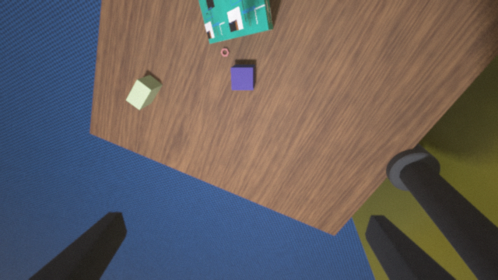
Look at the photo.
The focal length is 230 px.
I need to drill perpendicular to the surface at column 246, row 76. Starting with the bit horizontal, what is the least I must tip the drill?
90 deg
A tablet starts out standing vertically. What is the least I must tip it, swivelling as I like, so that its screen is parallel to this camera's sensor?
63 deg
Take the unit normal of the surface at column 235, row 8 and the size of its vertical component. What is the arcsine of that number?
34 deg
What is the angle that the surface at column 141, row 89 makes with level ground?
1 deg
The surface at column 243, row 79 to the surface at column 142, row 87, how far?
0.184 m
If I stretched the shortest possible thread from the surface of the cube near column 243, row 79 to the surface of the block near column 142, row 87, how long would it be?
0.146 m
